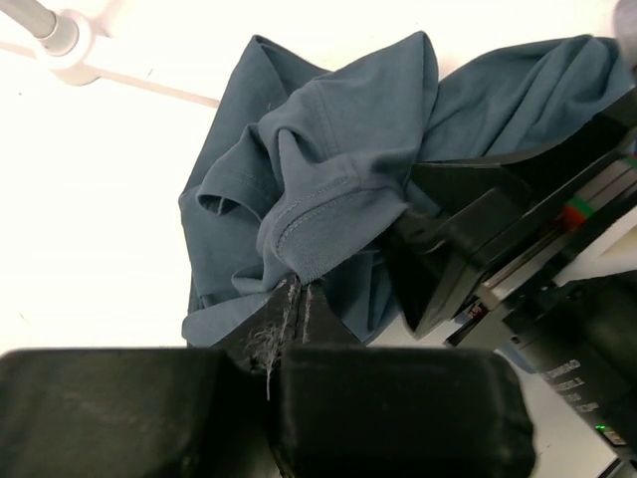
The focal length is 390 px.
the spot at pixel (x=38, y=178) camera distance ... 0.35 metres.
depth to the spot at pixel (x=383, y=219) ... 0.17 metres.
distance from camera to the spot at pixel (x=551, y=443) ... 0.27 metres.
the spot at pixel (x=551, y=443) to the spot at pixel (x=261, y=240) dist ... 0.25 metres.
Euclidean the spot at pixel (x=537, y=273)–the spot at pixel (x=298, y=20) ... 0.32 metres.
